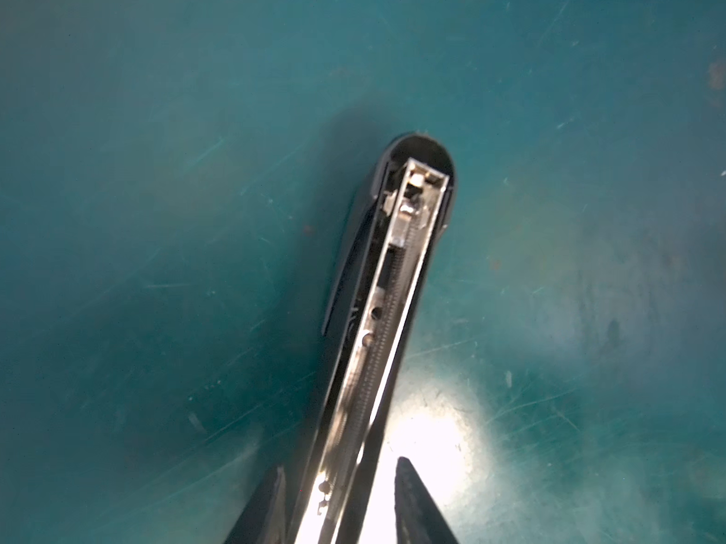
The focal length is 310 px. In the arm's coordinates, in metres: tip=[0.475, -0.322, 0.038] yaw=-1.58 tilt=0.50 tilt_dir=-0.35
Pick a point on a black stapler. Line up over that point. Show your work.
Black stapler: pixel (311, 510)
Spot straight below the gripper: (338, 467)
Offset right in the picture ≈ -0.008 m
Offset up in the picture ≈ -0.012 m
Picture right, in the arm's axes = (cos(yaw), sin(yaw)) = (cos(-1.58), sin(-1.58)) = (-0.009, -1.000)
Picture up, in the arm's axes = (-sin(yaw), cos(yaw)) = (1.000, -0.009)
Move = offset right · picture right + offset up · picture up = -0.008 · (-0.009, -1.000) + (-0.012) · (1.000, -0.009) = (-0.012, 0.008) m
New position = tip + move = (0.475, -0.322) + (-0.012, 0.008) = (0.463, -0.314) m
Length of the move = √((-0.012)² + 0.008²) = 0.014 m
Lined up already (within 0.02 m)? 0.014 < 0.02, so yes
